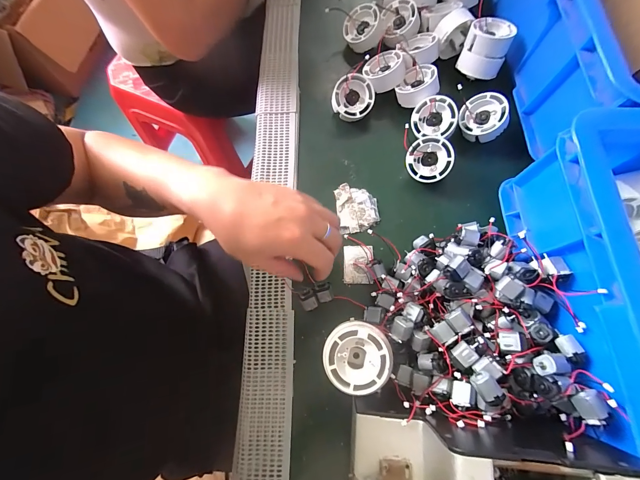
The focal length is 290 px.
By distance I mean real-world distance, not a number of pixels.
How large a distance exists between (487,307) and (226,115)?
2.222 feet

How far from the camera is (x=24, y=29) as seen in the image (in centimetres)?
109.0

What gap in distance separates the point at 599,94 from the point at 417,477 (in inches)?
14.40

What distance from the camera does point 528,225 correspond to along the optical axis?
1.029 ft

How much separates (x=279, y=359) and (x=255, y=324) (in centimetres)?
4.9

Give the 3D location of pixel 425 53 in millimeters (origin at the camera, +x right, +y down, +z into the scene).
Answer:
(138, -244, 384)

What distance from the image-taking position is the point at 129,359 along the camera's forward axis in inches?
19.53

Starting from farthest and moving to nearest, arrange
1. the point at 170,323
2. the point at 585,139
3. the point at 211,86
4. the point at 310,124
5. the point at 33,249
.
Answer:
the point at 211,86 → the point at 170,323 → the point at 310,124 → the point at 585,139 → the point at 33,249

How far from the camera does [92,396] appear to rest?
45.4 cm

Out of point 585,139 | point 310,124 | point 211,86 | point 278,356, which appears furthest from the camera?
point 211,86

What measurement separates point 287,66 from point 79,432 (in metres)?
0.623

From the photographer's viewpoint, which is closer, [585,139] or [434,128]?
[585,139]

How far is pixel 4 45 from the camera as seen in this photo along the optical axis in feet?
3.695

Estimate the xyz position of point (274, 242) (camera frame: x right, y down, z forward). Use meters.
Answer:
(-0.038, 0.002, 0.248)

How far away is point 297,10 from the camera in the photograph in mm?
475

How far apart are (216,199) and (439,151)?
266 millimetres

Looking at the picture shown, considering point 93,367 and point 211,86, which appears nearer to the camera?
point 93,367

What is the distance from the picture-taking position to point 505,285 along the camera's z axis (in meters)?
0.273

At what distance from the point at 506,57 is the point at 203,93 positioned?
21.87 inches

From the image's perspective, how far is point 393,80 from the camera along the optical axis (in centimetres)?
39.1

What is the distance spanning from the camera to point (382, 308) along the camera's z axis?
0.328 meters

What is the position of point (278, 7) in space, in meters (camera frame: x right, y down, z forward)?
(-0.065, -0.366, 0.462)

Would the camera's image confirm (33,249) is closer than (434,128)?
Yes
